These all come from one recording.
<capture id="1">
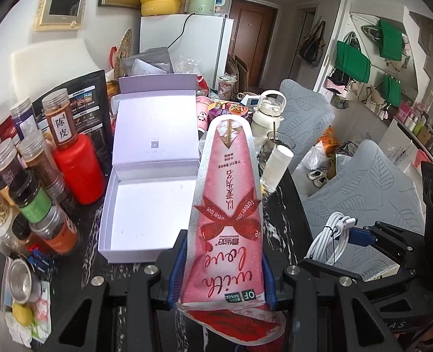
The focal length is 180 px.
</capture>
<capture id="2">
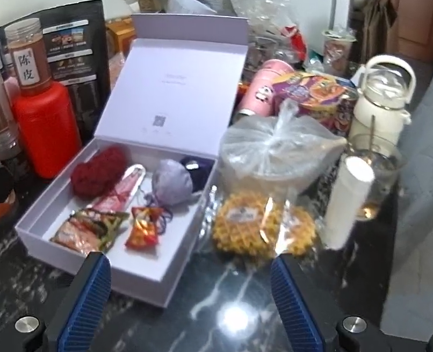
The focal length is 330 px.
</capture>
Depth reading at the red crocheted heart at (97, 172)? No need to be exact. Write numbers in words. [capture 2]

Eighteen inches

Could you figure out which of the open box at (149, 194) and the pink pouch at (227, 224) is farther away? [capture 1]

The open box

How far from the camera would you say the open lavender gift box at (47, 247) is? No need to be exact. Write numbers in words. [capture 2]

Fifteen inches

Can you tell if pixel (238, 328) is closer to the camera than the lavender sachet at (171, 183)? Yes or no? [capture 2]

Yes

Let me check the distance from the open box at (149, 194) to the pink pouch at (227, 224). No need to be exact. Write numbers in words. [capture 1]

Fourteen inches

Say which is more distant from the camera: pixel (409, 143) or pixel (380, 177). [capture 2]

Pixel (409, 143)

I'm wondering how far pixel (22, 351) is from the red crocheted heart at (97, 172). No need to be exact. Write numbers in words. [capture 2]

Seventeen inches

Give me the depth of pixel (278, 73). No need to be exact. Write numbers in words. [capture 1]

One hundred twelve inches

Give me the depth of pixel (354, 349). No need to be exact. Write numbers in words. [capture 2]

Three inches

